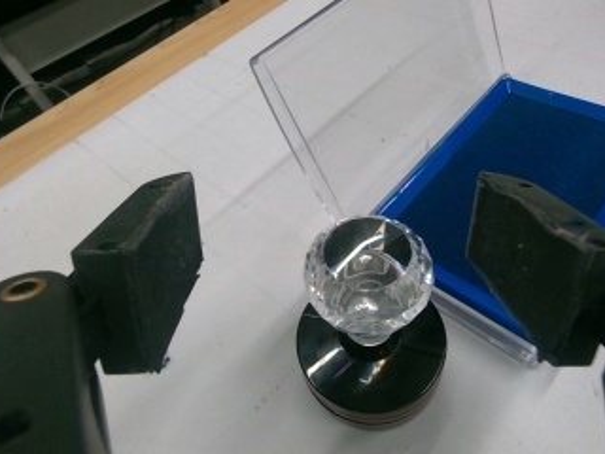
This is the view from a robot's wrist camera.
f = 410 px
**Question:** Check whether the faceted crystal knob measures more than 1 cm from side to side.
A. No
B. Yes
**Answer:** B. Yes

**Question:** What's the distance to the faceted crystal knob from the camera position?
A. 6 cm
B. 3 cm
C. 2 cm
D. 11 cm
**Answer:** D. 11 cm

